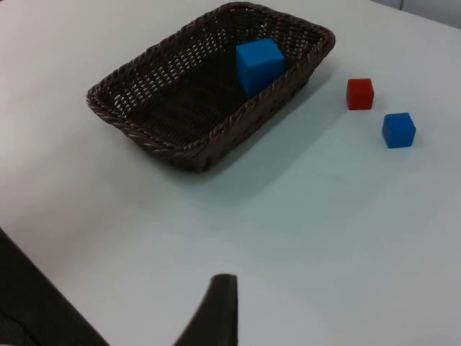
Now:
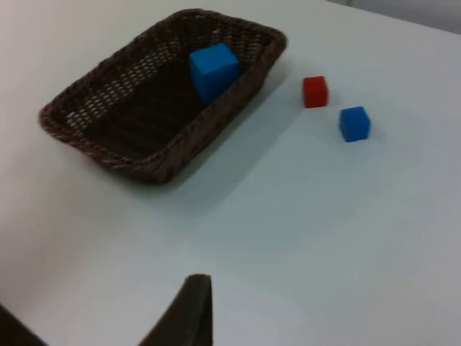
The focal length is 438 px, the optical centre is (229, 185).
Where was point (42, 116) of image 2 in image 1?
[90, 96]
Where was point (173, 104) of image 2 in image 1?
[215, 95]
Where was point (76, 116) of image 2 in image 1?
[122, 98]
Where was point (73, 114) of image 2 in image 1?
[120, 96]
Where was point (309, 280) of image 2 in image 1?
[339, 280]
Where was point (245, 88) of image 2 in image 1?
[290, 84]
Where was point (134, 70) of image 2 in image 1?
[180, 58]
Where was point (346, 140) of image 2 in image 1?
[389, 146]
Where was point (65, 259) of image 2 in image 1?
[101, 236]
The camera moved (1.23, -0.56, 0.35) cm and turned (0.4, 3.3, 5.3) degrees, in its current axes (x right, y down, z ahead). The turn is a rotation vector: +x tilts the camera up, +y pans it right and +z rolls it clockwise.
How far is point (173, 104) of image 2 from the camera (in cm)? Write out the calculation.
Same point in image 1: (215, 95)
Lens distortion: small
Corrected for the turn = (215, 95) rotated by (-0.4, -3.3, -5.3) degrees = (182, 101)
Parallax in x = 182 - 173 = 9 px, too small to triangulate
Depth ~ 59.7 cm
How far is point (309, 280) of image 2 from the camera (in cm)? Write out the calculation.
Same point in image 1: (339, 280)
Lens distortion: small
Corrected for the turn = (339, 280) rotated by (-0.4, -3.3, -5.3) degrees = (321, 273)
Parallax in x = 321 - 309 = 12 px
Pixels from centre = 321 - 229 = 92 px
Depth = (focal length * move right - pixels from centre * move ahead) / parallax = (438 * 1.23 - 92 * 0.35) / 12 = (538.74 - 32.2) / 12 = 506.54 / 12 = 42.2 cm
